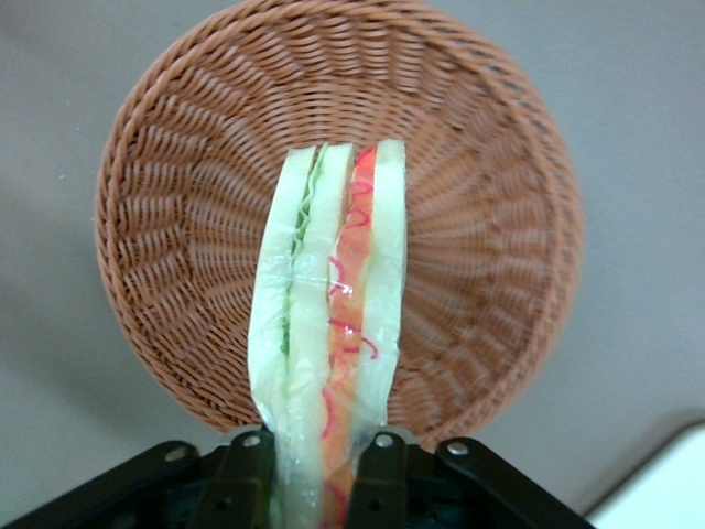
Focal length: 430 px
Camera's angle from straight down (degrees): 15 degrees
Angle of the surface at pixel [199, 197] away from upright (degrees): 87 degrees
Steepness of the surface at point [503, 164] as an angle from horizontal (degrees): 64 degrees
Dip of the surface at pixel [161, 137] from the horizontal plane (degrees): 56 degrees
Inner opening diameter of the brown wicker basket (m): 0.27 meters
